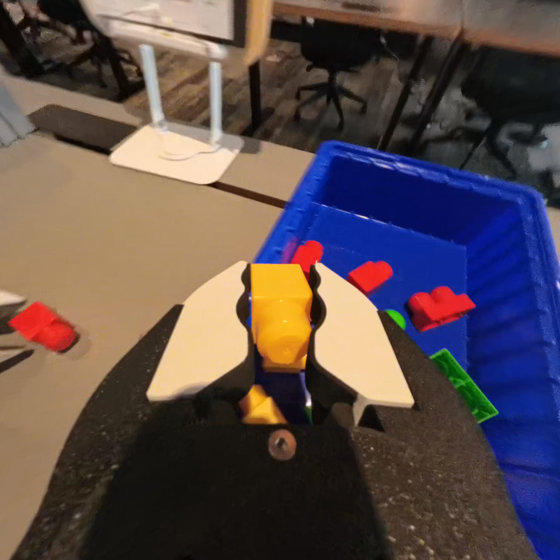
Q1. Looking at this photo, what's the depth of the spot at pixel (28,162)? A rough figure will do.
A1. It's 0.45 m away.

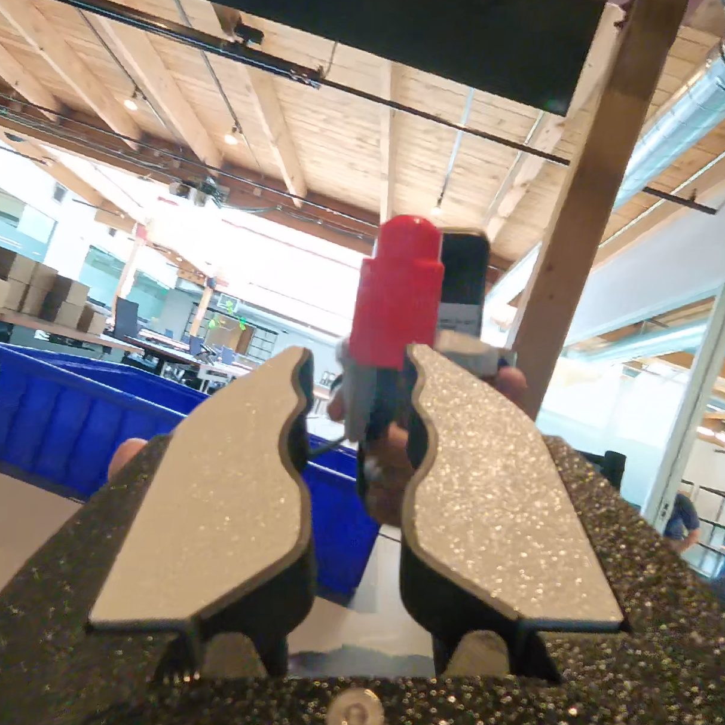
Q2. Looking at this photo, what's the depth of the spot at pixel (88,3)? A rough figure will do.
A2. It's 3.76 m away.

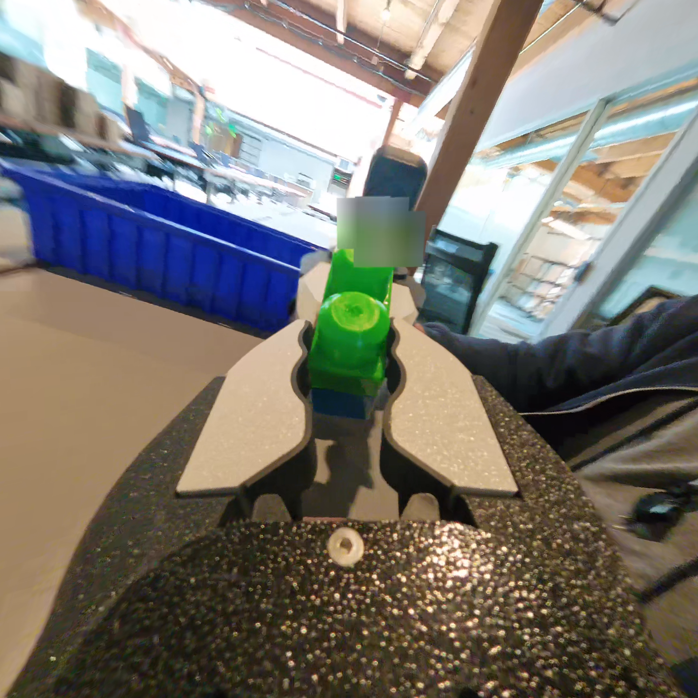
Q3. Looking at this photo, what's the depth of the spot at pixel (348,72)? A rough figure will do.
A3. It's 4.89 m away.

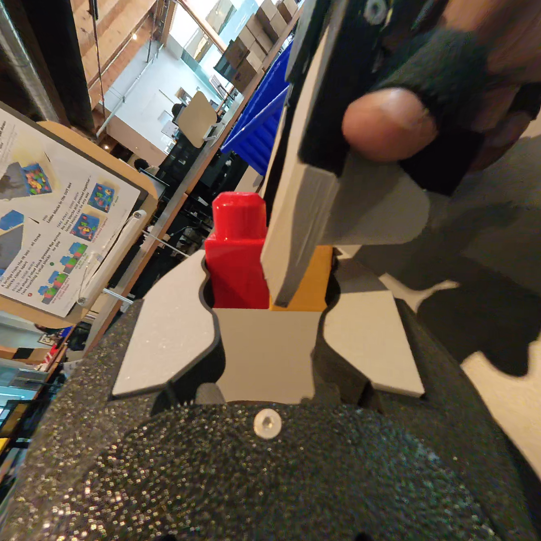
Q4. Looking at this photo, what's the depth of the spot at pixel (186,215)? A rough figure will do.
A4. It's 1.68 m away.

